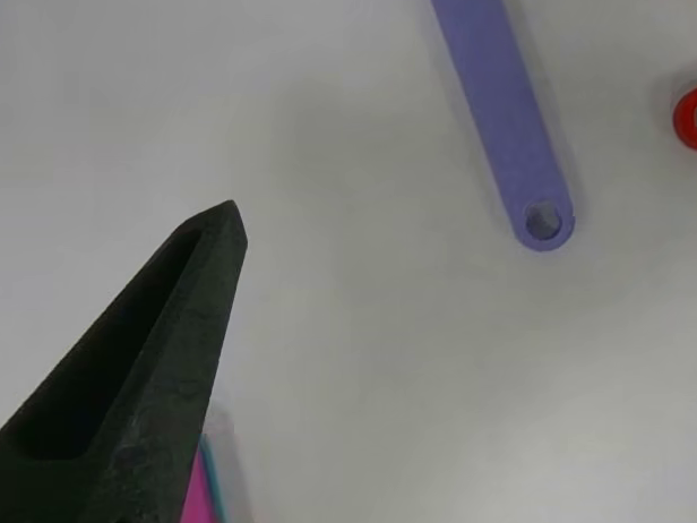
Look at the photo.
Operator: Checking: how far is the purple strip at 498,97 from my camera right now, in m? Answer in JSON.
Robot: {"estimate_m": 0.197}
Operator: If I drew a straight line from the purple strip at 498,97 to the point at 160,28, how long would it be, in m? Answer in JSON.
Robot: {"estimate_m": 0.100}
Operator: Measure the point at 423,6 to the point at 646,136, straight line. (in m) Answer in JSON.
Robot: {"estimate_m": 0.073}
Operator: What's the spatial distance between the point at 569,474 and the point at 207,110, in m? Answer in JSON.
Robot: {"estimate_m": 0.151}
